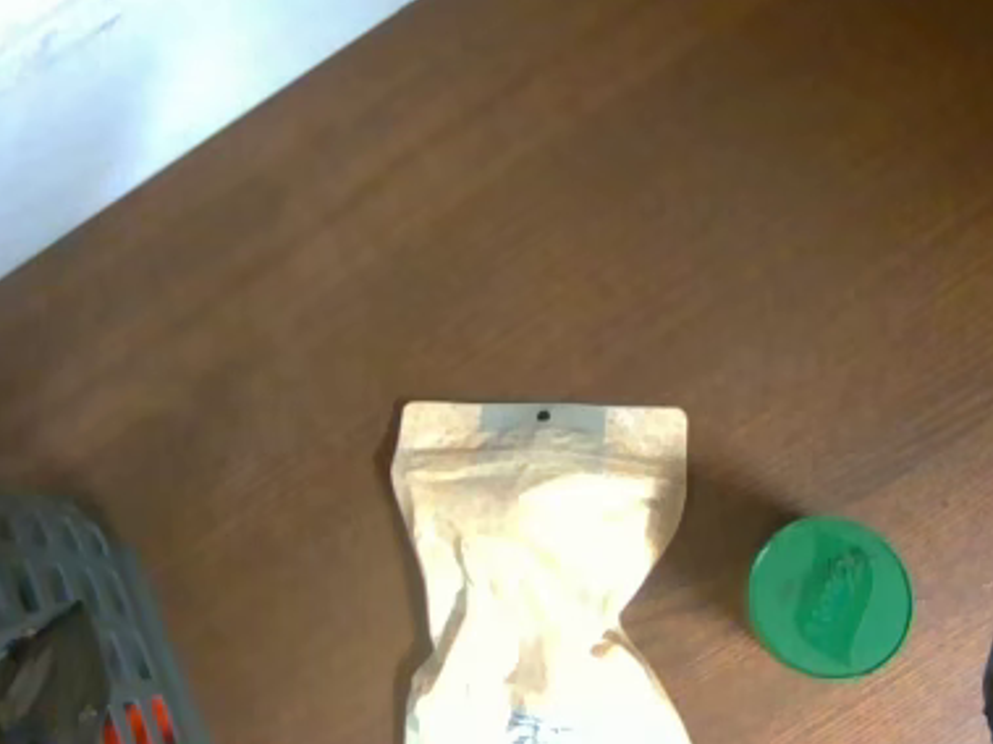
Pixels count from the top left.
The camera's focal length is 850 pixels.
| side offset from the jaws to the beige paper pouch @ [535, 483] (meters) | left: 0.011 |
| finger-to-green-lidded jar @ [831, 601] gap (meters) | 0.287 |
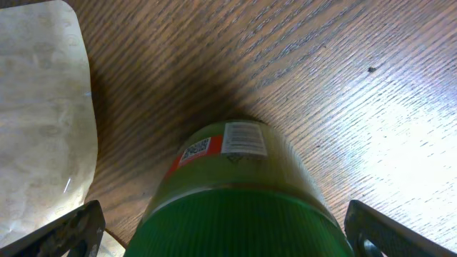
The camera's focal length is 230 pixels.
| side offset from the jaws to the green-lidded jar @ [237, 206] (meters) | right: 0.003 |
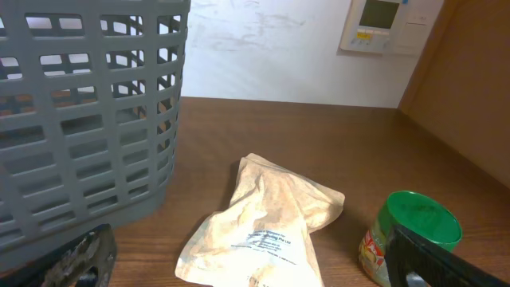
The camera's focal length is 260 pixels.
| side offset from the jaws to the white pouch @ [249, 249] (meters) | left: 0.004 |
